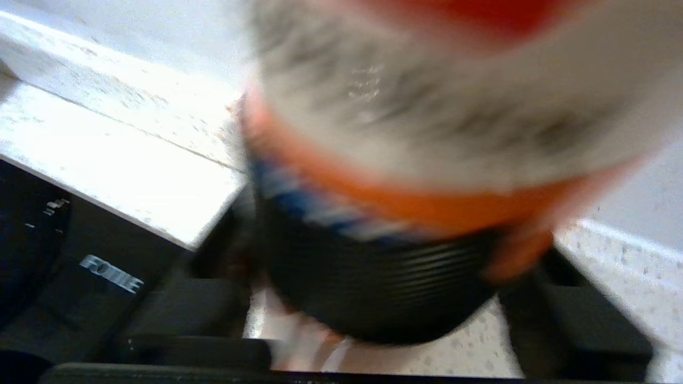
Prompt: Depth to the spot at x=652, y=298, please. Give it in centimeters.
Response: About 15.3 cm.

Prompt: Need depth of the spot at x=617, y=216 from the camera. Give it in centimeters.
Response: About 16.3 cm.

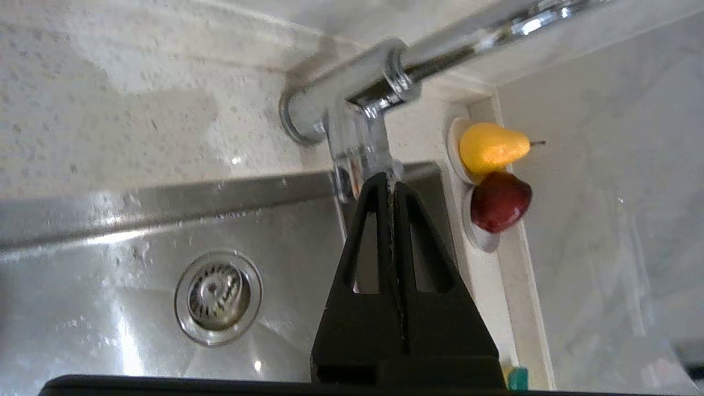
Prompt: Depth to the spot at x=539, y=266, please. Give it in centimeters.
Response: About 58.0 cm.

Prompt: Need depth of the spot at x=65, y=134 from the camera. Give it in centimeters.
Response: About 19.3 cm.

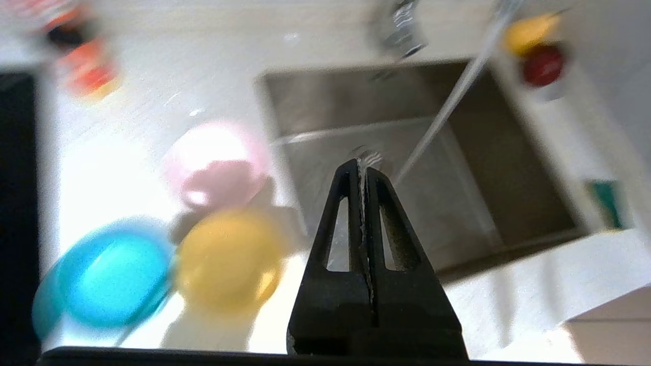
Prompt: Depth to the spot at x=183, y=18, please. Give it in centimeters.
Response: About 52.9 cm.

Prompt: Need depth of the spot at x=625, y=114 from the camera. Give it in centimeters.
Response: About 62.2 cm.

